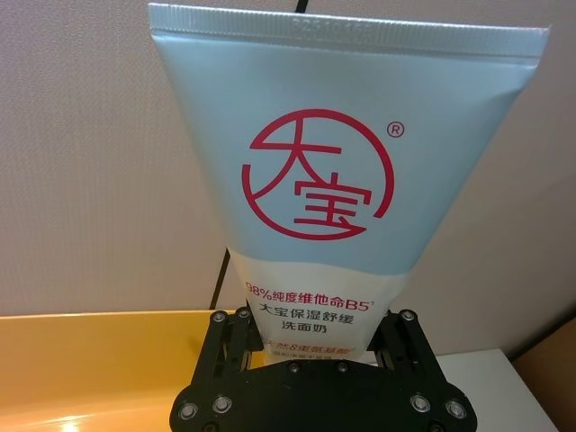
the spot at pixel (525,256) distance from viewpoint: 32.7 cm
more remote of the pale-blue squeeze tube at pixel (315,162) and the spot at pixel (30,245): the spot at pixel (30,245)
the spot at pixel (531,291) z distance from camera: 38.7 cm
